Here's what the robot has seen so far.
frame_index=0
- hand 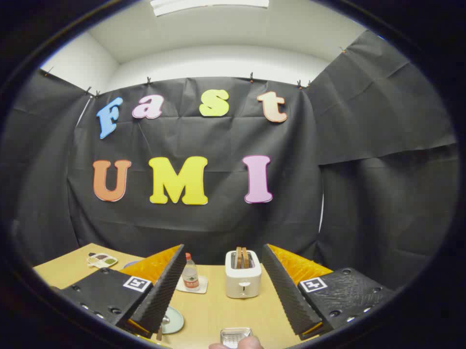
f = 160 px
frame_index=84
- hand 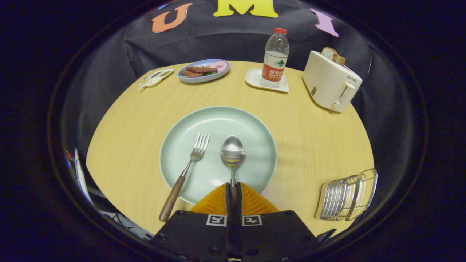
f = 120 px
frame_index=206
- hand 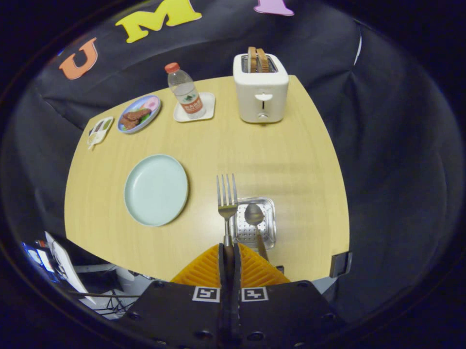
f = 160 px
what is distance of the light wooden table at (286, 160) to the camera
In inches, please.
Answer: 15.2
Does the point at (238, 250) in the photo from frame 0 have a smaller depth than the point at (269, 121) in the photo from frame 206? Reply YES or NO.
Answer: NO
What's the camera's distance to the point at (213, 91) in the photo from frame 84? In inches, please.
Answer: 12.8
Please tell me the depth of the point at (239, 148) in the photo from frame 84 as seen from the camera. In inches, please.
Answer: 7.5
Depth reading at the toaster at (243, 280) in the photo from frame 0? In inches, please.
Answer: 15.0
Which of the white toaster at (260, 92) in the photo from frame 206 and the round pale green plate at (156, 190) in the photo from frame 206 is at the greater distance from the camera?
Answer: round pale green plate
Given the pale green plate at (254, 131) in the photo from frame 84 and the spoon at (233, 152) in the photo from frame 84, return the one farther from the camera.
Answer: pale green plate
